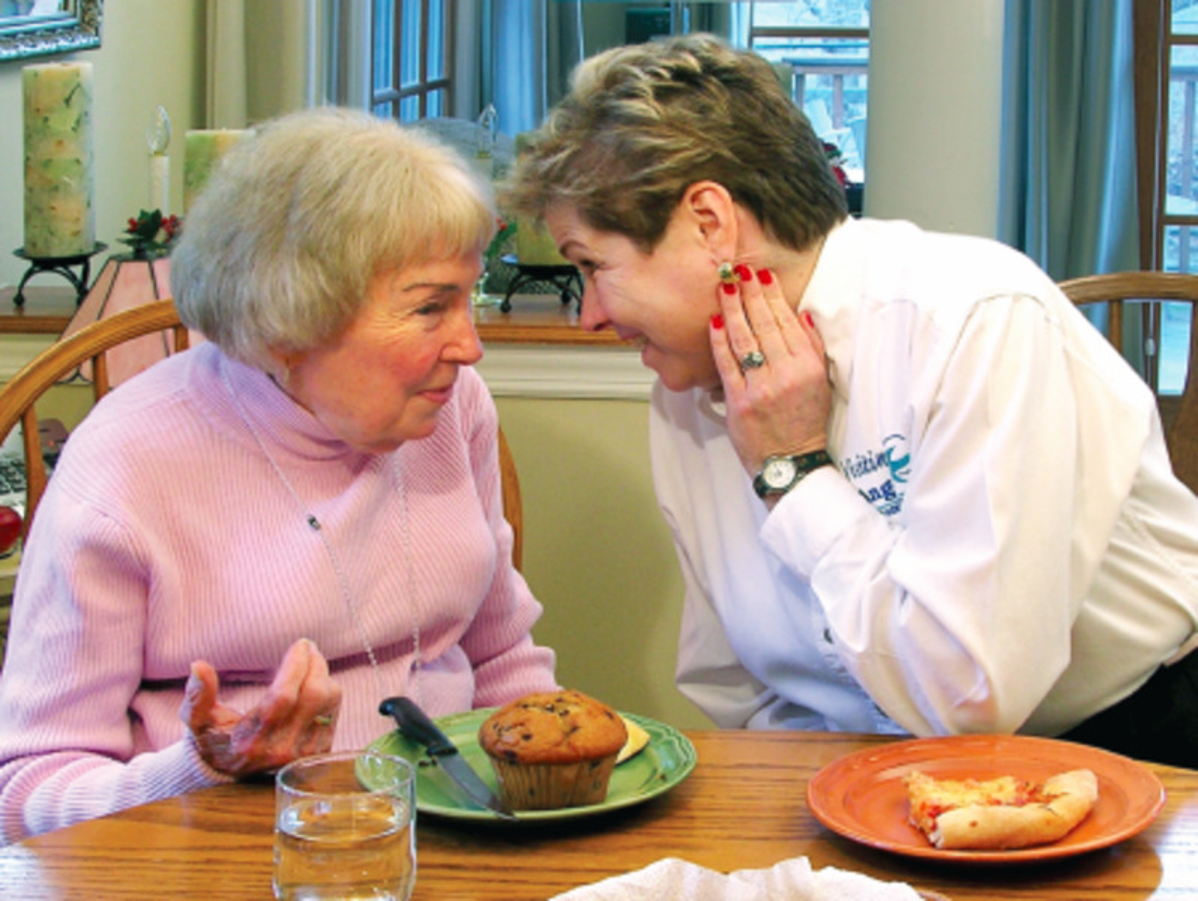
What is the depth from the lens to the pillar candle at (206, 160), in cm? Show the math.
Edge pixels: (250, 130), (184, 214)
Actual span across the view ≈ 14.3 cm
Span in the image = √((250 − 184)² + (214 − 130)²) = 107 px
Focal length ≈ 1540 px
Depth = focal length × actual span / span in the image = 1540 × 14.3 / 107 = 205.8 cm
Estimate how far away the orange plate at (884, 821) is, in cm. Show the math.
Edge pixels: (807, 799), (1166, 799)
Actual span across the view ≈ 24.5 cm
Span in the image = 1166 − 807 = 359 px
Depth = focal length × actual span / span in the image = 1540 × 24.5 / 359 = 105.1 cm
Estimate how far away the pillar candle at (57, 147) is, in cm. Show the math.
Edge pixels: (57, 62), (59, 257)
Actual span across the view ≈ 27.9 cm
Span in the image = √((59 − 57)² + (257 − 62)²) = 195 px
Depth = focal length × actual span / span in the image = 1540 × 27.9 / 195 = 220.3 cm
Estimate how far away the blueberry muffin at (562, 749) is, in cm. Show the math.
Edge pixels: (478, 738), (628, 738)
Actual span across the view ≈ 10.1 cm
Span in the image = 628 − 478 = 150 px
Depth = focal length × actual span / span in the image = 1540 × 10.1 / 150 = 103.7 cm
